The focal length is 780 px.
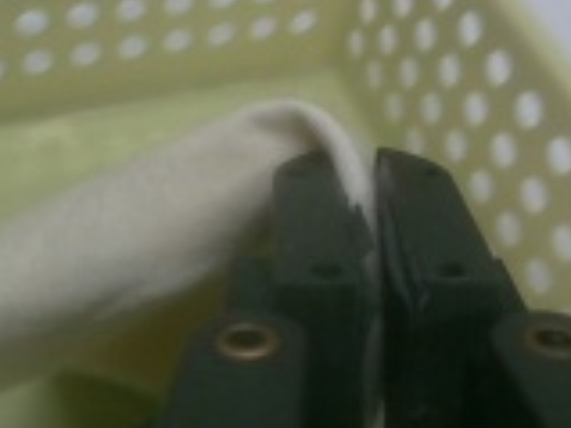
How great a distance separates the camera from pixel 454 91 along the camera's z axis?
0.218 metres

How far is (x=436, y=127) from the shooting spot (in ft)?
0.756

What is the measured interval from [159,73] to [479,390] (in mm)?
202

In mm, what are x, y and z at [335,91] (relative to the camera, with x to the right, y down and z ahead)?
(18, -44, 275)

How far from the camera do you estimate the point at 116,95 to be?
0.844ft

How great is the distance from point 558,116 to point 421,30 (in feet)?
0.196

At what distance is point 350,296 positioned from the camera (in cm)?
8.0

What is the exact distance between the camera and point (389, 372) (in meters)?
0.086

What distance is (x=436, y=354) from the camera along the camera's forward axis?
80mm

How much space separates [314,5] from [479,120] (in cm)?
7.9

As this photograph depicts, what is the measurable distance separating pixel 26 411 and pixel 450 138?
136mm

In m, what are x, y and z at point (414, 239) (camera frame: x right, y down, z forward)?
(0.014, 0.003, 0.086)

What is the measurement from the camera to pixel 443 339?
0.079 meters

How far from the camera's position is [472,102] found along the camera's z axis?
0.701 ft

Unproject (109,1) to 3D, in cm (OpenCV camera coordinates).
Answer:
(-5.3, -6.4, 23.1)

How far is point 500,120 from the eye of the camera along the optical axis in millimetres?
203
